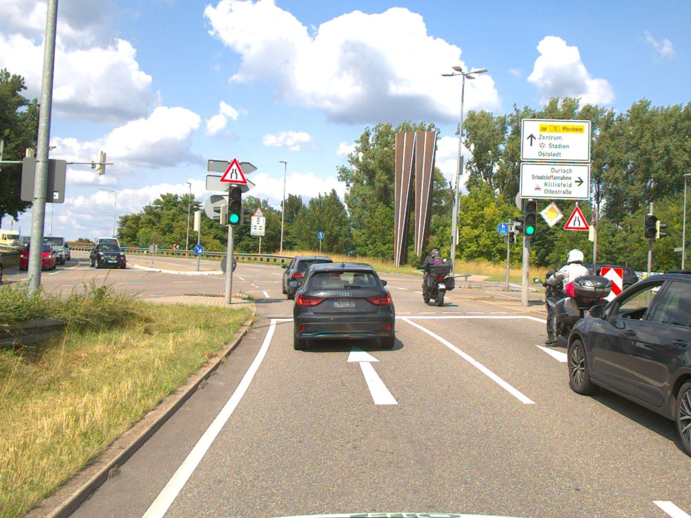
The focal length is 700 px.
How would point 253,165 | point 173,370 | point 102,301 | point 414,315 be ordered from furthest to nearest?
point 253,165 → point 414,315 → point 102,301 → point 173,370

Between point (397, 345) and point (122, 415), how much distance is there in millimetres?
6131

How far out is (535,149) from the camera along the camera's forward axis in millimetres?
22485

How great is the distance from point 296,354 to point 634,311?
5.40 meters

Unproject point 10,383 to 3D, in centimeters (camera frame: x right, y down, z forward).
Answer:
(-324, 115, 685)

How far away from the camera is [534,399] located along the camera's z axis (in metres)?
7.52

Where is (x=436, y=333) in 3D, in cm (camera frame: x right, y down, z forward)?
(184, 143, 1397)

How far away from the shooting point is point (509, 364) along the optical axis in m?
10.0

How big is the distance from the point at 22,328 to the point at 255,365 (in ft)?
10.1

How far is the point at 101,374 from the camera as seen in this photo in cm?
787

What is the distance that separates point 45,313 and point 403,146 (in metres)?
56.3

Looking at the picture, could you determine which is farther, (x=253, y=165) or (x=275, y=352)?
(x=253, y=165)

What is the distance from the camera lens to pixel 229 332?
43.2ft

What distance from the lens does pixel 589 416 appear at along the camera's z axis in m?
6.87

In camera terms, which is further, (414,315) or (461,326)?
(414,315)

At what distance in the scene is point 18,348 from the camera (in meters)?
8.88

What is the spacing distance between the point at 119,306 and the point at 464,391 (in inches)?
276

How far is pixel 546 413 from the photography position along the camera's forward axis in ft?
22.8

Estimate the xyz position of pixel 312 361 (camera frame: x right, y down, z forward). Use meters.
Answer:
(-0.49, 1.46, 10.41)

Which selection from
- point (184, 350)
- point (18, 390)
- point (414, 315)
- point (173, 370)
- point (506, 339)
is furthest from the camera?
point (414, 315)

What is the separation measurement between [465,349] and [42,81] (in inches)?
296

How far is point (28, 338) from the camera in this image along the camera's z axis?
8949 mm

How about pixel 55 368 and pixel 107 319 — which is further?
pixel 107 319
